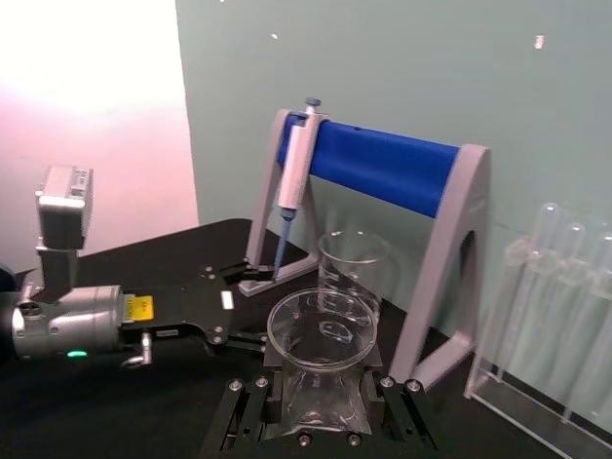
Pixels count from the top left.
point [388, 190] distance from viewpoint:
15.9 in
point [362, 390] observed depth:
6.0 in
point [64, 256] camera range:
9.8 in
point [105, 324] observed depth:
12.3 in
more distant: point [106, 64] or point [24, 324]:
point [106, 64]
direct distance point [362, 390]–point [105, 324]:
9.7 in
point [69, 139] distance to camera:
33.5 in
